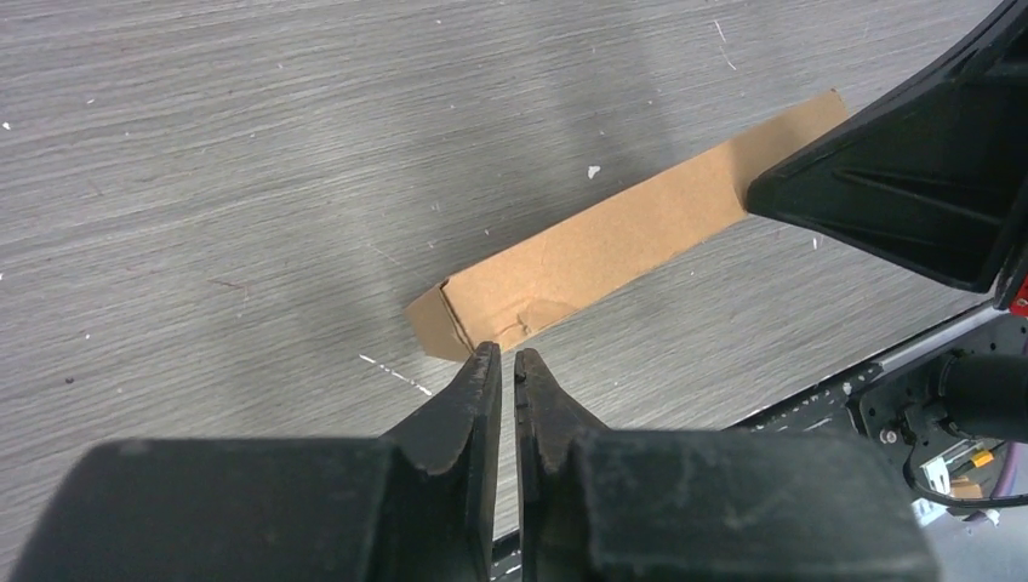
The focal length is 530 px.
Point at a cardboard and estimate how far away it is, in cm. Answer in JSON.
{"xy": [558, 272], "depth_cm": 18.3}
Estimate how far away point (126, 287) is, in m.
0.258
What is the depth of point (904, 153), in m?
0.161
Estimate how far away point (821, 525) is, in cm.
3.0
